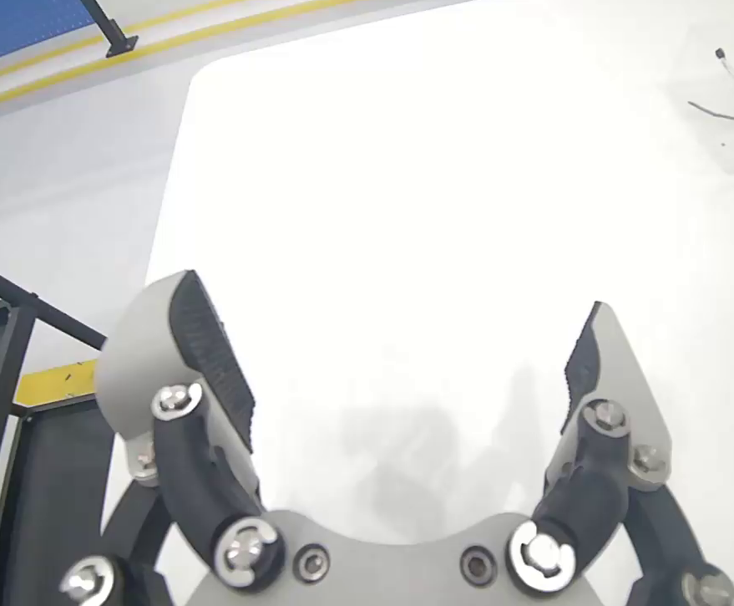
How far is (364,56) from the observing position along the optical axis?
339 mm

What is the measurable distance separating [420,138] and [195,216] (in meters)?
0.164

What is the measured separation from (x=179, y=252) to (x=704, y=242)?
0.308 m

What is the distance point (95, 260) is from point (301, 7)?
1.223 metres

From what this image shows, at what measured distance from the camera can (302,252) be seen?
24.2 centimetres

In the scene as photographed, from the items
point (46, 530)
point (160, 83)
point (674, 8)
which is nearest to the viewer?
point (674, 8)

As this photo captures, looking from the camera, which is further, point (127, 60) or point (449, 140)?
point (127, 60)

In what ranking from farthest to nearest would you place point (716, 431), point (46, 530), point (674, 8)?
point (46, 530) → point (674, 8) → point (716, 431)

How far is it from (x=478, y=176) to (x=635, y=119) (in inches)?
4.59

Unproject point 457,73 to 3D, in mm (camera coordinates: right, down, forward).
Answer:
(71, -182, 303)

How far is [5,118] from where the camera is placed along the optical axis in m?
1.580

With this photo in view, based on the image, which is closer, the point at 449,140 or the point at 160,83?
the point at 449,140

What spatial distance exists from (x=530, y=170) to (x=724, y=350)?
0.466 feet

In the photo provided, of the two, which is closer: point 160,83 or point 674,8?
point 674,8

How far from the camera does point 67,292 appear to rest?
3.600 feet

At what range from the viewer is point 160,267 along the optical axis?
257 millimetres

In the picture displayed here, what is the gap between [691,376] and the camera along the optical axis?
0.167m

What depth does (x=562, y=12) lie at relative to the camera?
32.2 centimetres

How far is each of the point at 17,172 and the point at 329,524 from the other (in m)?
1.780

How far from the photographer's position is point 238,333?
22.2cm

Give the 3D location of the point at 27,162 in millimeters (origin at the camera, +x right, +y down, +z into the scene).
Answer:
(-1190, -489, 1386)

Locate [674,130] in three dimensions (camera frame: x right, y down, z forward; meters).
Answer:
(0.199, -0.112, 0.237)

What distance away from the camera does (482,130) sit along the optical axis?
267mm
